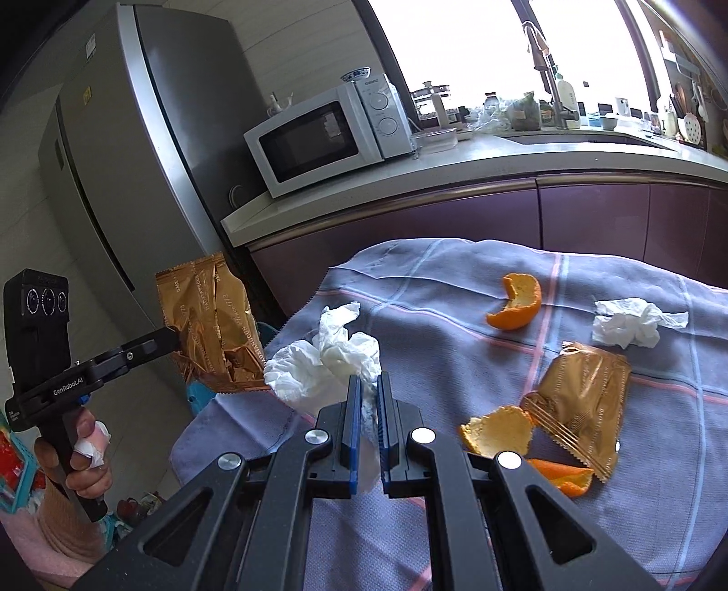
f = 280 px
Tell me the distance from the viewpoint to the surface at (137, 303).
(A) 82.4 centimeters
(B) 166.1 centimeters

(A)

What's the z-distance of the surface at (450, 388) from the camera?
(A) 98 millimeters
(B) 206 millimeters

(B)

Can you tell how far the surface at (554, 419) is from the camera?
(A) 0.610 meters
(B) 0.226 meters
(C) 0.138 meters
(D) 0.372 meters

(C)

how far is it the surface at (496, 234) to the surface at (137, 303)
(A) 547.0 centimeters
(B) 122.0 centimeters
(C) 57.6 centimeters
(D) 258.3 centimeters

(B)

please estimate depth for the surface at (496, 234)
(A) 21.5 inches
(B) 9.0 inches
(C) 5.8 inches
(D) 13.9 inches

(A)

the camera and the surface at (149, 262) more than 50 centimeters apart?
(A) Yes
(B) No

(A)

